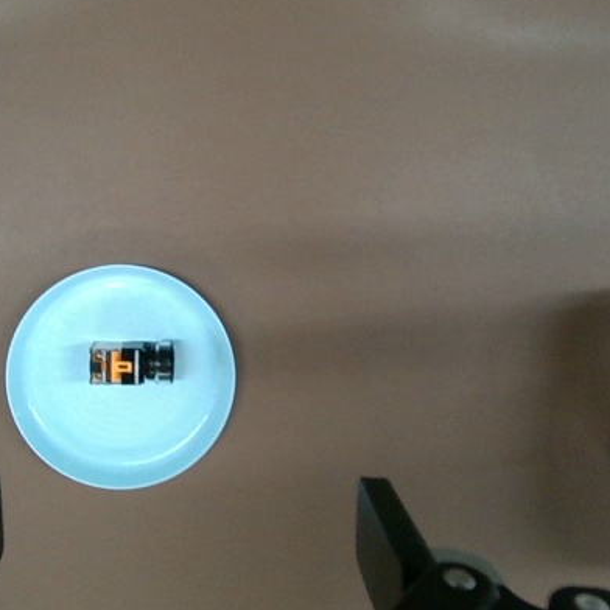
Lining my fingers up with the blue plate at (108,438) takes a sideways move of 8 centimetres to the left.
The blue plate at (108,438) has a depth from the camera of 51 centimetres.
